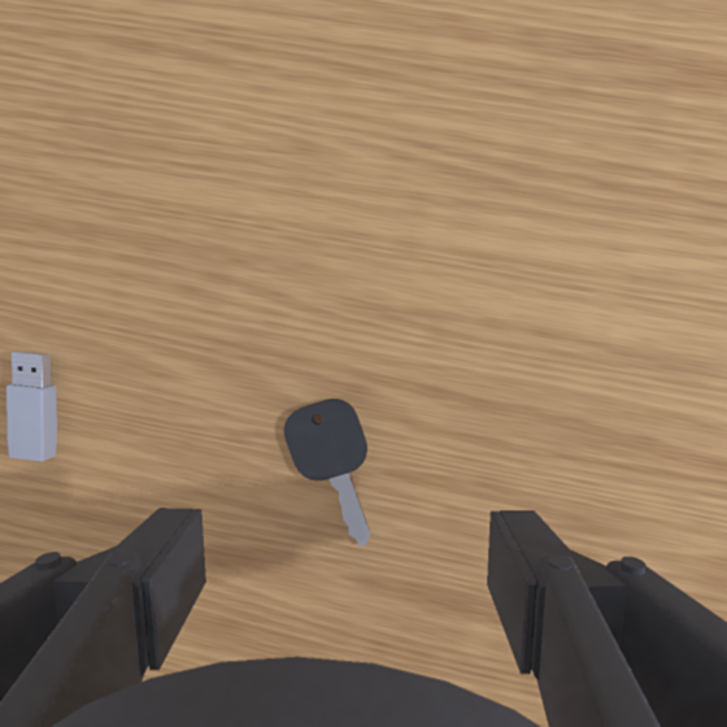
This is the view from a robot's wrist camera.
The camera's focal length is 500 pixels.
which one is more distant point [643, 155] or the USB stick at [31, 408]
USB stick at [31, 408]
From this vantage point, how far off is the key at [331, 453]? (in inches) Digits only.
6.9
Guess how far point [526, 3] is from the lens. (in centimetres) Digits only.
15.2
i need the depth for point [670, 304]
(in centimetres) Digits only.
15.9
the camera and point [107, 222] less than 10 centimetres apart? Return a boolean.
false
